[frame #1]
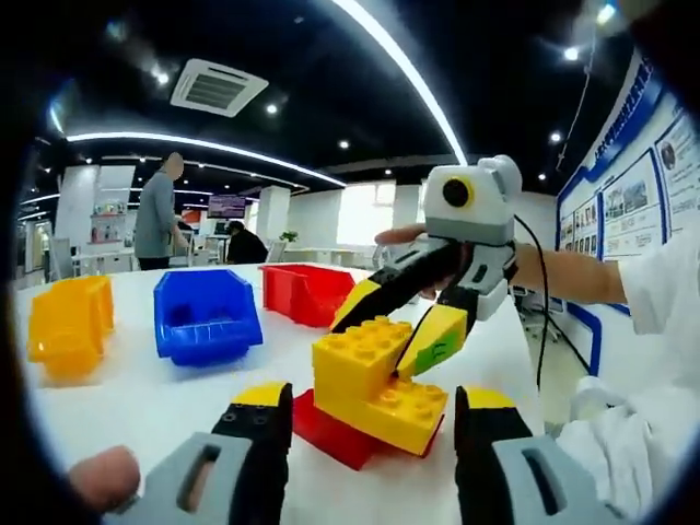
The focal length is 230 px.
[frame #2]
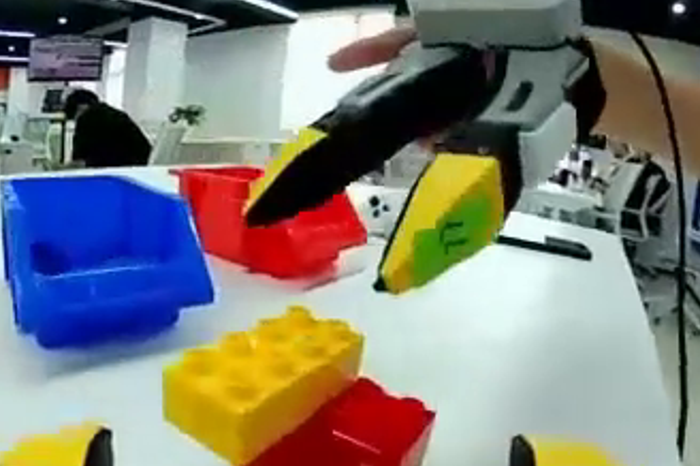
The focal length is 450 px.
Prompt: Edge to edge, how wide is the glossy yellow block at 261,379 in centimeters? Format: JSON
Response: {"value_cm": 3.5}

